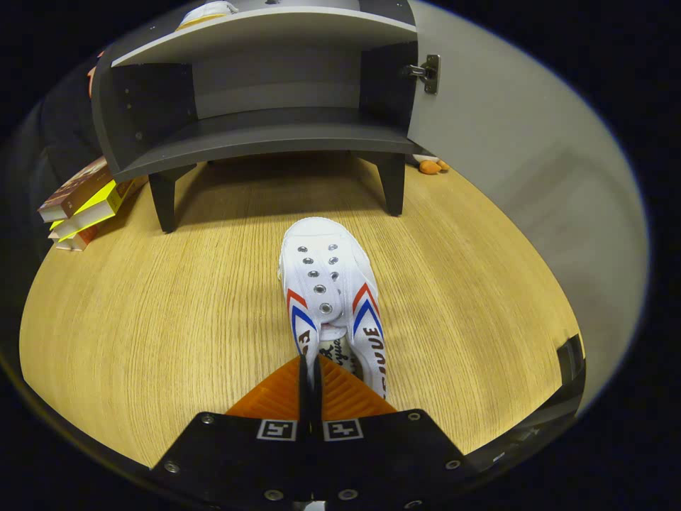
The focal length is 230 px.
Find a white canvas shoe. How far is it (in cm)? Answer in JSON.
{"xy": [325, 275], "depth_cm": 15.6}
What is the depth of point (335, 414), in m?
0.078
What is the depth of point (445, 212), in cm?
29.9
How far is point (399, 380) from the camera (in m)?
0.153
